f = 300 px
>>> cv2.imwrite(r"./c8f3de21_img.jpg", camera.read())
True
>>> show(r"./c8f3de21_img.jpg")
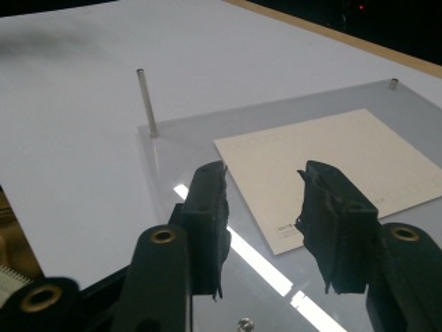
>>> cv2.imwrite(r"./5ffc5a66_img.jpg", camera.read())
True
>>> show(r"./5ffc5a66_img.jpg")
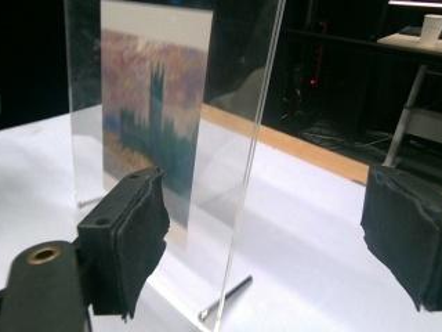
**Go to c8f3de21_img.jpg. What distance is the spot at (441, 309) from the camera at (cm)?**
4.6 cm

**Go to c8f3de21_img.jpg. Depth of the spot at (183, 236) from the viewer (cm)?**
6.8 cm

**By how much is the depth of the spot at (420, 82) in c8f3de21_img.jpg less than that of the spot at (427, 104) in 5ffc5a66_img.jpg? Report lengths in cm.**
119.3 cm

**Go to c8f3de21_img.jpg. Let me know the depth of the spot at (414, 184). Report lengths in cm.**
24.8 cm

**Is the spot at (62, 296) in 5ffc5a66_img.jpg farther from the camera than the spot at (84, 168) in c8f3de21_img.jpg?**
No

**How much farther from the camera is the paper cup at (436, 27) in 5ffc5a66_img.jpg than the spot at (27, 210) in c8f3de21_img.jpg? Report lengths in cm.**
80.3 cm

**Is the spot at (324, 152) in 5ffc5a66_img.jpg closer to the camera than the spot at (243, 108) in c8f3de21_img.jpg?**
No

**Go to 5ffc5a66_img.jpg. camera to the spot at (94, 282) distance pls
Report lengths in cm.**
6.7 cm

